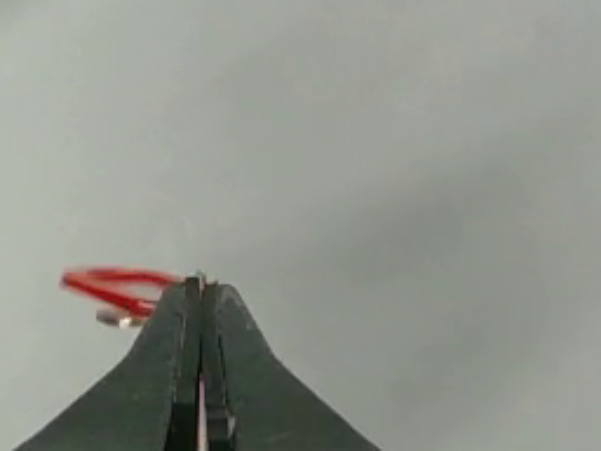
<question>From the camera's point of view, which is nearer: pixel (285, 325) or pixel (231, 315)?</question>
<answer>Pixel (231, 315).</answer>
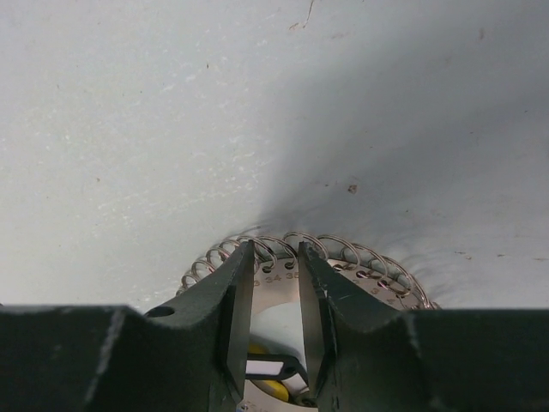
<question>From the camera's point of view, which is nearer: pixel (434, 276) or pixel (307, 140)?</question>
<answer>Pixel (307, 140).</answer>
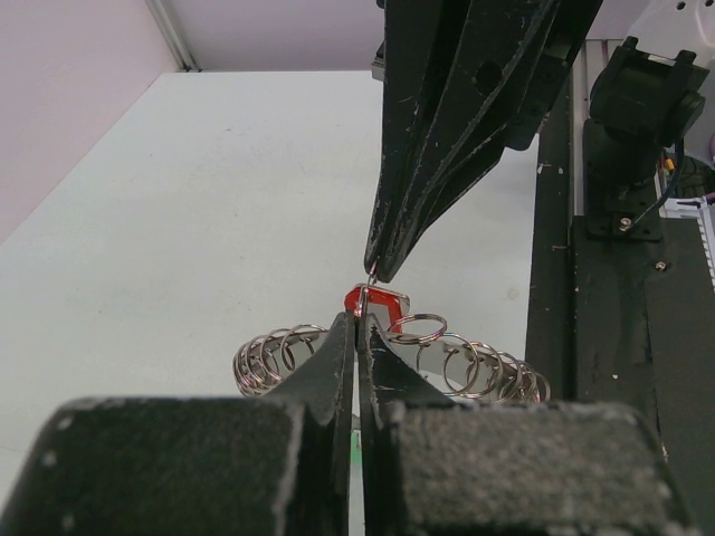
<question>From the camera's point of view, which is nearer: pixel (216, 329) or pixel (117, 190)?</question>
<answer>Pixel (216, 329).</answer>
